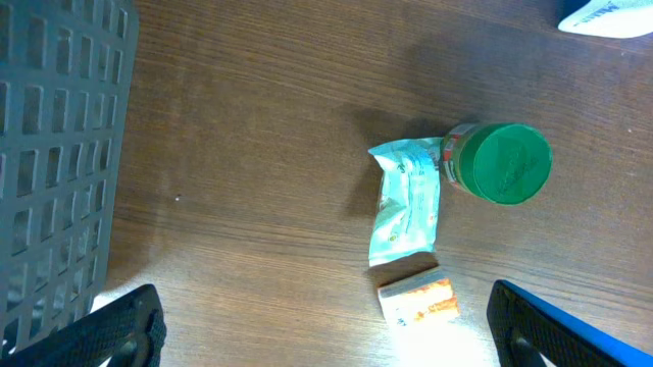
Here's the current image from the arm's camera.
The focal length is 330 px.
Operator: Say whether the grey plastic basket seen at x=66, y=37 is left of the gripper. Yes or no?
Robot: yes
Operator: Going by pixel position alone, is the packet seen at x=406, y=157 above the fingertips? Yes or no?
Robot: yes
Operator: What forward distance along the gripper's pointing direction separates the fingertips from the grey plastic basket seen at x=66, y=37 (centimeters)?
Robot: 16
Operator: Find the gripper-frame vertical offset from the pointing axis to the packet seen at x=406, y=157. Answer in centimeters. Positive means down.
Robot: 4
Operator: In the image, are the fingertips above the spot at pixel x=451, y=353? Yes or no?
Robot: yes
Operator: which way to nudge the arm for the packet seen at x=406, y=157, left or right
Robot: right
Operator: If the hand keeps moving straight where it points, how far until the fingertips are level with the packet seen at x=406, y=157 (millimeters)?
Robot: 207
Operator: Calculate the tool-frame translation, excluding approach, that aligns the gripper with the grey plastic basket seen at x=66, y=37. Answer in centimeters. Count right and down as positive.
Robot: (-17, -6)
